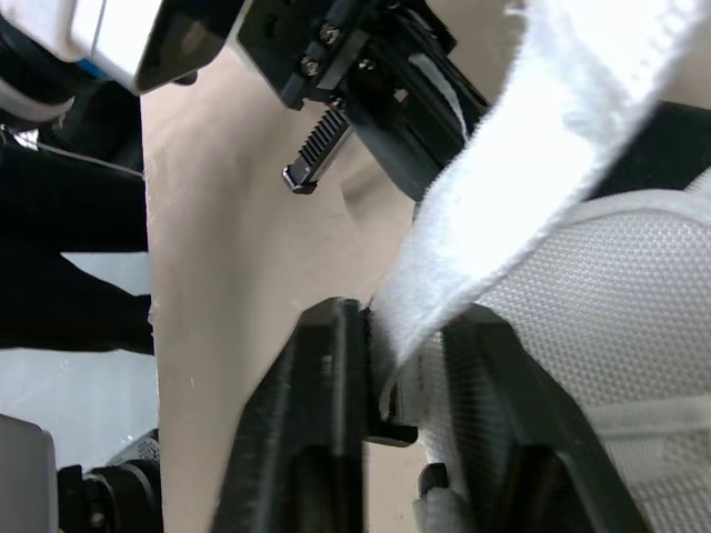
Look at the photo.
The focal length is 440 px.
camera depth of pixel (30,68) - 19.7 centimetres
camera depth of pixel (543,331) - 9.8 centimetres
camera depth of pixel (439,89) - 12.0 centimetres
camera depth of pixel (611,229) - 9.8 centimetres
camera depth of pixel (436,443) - 8.0 centimetres
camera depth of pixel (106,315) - 85.7 centimetres
